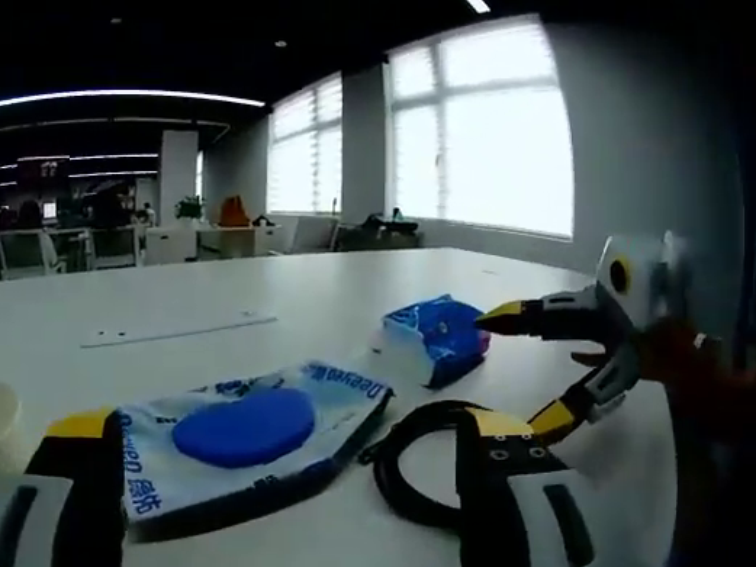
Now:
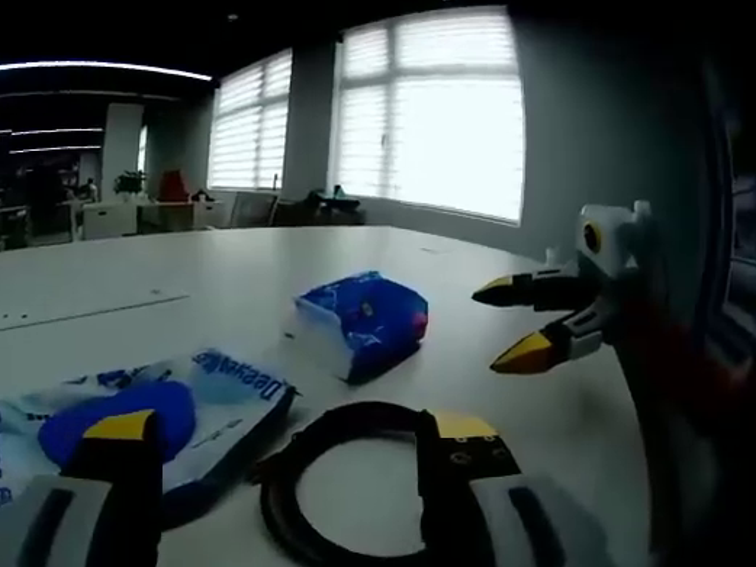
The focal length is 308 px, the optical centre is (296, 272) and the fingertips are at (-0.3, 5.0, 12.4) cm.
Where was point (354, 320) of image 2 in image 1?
[433, 336]
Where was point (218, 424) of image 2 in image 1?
[335, 418]
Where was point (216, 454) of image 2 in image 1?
[340, 439]
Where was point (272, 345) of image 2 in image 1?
[362, 359]
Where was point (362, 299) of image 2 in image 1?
[438, 318]
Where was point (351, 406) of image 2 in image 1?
[436, 403]
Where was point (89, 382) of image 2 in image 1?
[209, 390]
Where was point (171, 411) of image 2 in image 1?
[293, 410]
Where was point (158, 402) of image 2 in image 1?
[280, 404]
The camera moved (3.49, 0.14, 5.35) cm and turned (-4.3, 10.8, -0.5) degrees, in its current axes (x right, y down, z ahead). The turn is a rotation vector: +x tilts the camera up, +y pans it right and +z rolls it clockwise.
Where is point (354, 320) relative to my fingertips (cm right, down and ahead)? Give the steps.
In image 1: (433, 336)
Lens distortion: too large to triangulate
Depth: about 27.1 cm
Right of the camera = (x - centre x) * depth / focal length = (354 - 296) * 27.1 / 308 = 5.1 cm
Down from the camera = (y - centre y) * depth / focal length = (320 - 272) * 27.1 / 308 = 4.2 cm
Offset = (right, down, depth) - fingertips = (5.1, 4.2, 27.1) - (-0.3, 5.0, 12.4) = (5.4, -0.8, 14.7) cm
Between the fingers? no
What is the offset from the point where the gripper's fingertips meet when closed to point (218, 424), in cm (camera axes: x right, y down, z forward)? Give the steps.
In image 1: (335, 418)
Lens distortion: too large to triangulate
Depth: about 16.4 cm
Right of the camera: about -4.7 cm
Down from the camera: about 9.1 cm
Offset = (right, down, depth) - fingertips = (-4.7, 9.1, 16.4) - (-0.3, 5.0, 12.4) = (-4.4, 4.1, 4.0) cm
Between the fingers? no
